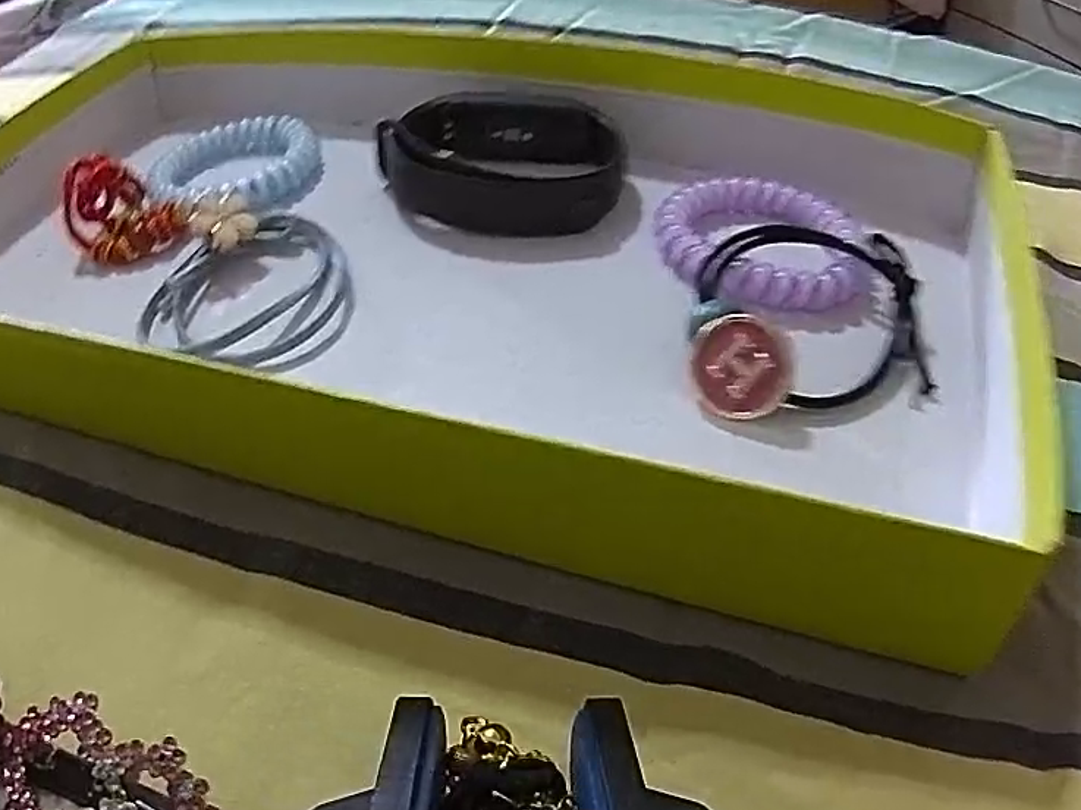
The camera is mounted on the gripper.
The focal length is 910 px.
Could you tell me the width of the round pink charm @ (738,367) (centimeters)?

That'd be about 2.1cm.

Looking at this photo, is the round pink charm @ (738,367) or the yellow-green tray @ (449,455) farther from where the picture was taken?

The round pink charm.

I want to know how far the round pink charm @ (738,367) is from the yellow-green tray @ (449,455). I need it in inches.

They're about 2.6in apart.

